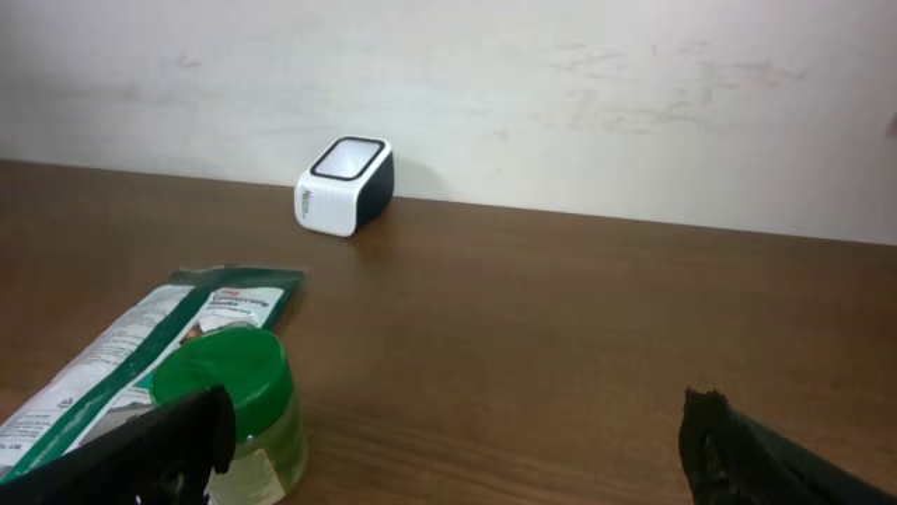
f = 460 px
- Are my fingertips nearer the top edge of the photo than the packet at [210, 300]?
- No
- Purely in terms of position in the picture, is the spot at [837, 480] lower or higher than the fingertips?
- Lower
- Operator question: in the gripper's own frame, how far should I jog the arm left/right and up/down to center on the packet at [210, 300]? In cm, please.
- Left: 20.8 centimeters, down: 13.4 centimeters
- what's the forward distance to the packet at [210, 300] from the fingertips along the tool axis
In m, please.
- 0.271 meters
